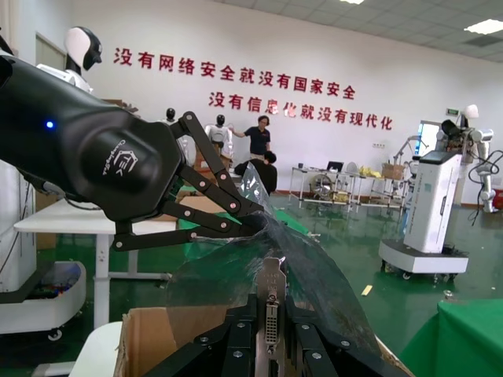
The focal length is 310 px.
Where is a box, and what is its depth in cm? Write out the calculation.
Pixel: (394, 172)
Endpoints: (382, 169), (402, 172)
Size in the image = √((402 − 382)² + (172 − 169)²) = 20 px
Actual size ≈ 35.4 cm
Distance from the camera = focal length × actual size / size in the image = 310 × 35.4 / 20 = 548.7 cm
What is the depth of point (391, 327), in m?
2.03
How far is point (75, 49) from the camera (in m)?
1.49
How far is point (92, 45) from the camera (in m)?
1.51
